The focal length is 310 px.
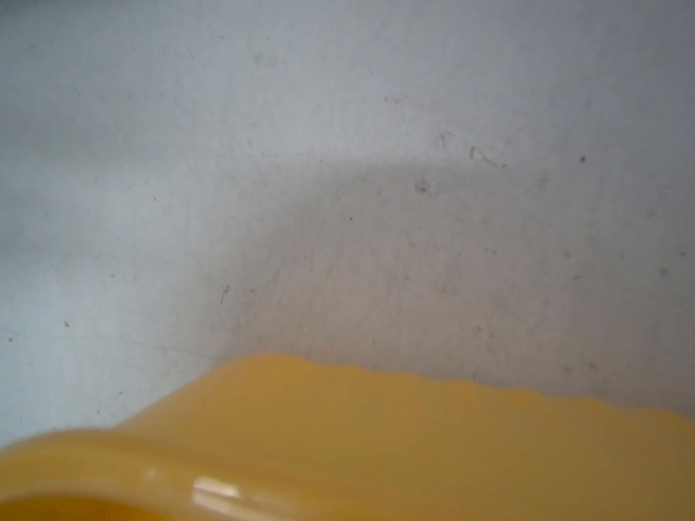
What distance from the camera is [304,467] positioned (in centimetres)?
5.3

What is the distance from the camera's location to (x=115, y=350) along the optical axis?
0.364ft

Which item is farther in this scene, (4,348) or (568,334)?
(4,348)

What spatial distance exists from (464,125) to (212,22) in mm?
82

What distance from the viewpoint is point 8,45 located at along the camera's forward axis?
10.9cm

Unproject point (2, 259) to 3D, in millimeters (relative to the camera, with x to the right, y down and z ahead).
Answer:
(-128, 0, 116)

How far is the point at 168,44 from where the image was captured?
0.326 ft

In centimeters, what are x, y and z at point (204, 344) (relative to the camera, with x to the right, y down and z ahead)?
(-4.8, 2.6, 10.5)

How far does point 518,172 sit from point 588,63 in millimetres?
30

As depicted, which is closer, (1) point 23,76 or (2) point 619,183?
(2) point 619,183

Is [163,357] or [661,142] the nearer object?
[661,142]

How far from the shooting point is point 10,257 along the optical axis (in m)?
0.12

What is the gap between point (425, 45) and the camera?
0.09 m

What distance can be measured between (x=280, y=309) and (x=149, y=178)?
0.06 metres

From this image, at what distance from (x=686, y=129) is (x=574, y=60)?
0.03 metres

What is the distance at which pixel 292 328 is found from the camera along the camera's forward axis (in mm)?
100

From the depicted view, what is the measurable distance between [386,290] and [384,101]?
0.05m

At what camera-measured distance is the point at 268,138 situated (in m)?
0.10

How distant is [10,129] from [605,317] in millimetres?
201

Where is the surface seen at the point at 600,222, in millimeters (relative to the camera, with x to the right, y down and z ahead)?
(67, -10, 84)

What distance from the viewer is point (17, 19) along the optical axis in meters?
0.11
